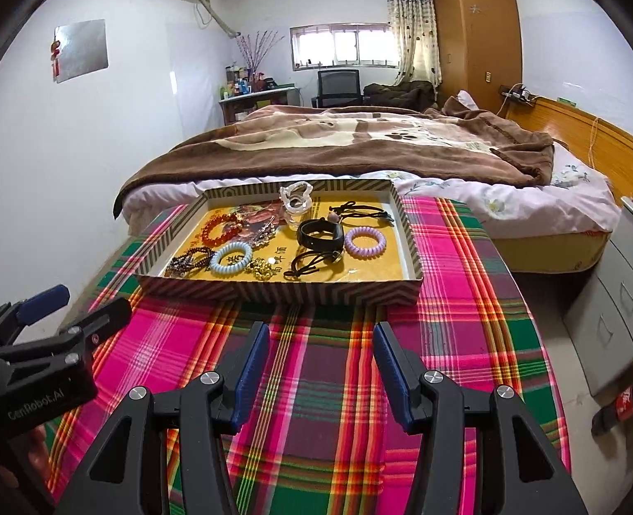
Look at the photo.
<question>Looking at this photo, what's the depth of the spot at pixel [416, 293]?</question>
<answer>0.219 metres.</answer>
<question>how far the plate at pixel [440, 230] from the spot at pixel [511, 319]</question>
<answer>I can't tell, because I don't see any plate.</answer>
